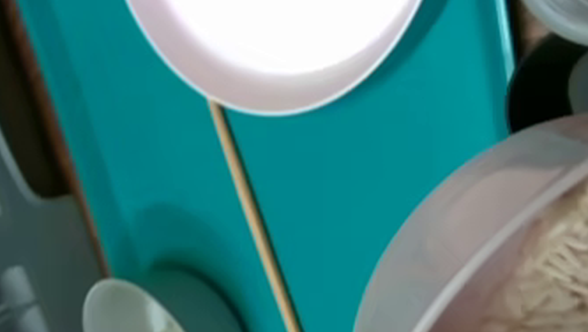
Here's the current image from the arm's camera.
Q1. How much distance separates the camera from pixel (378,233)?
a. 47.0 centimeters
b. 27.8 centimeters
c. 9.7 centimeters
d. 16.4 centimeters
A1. b. 27.8 centimeters

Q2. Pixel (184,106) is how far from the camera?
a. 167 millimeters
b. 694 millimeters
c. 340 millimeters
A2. c. 340 millimeters

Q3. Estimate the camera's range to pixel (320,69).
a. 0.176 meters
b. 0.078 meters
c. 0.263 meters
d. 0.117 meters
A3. c. 0.263 meters

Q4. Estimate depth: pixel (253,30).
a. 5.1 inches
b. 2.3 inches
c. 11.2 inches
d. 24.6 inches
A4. c. 11.2 inches

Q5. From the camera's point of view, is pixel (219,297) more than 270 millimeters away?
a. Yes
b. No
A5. a. Yes

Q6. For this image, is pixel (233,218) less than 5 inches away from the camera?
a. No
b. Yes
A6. a. No

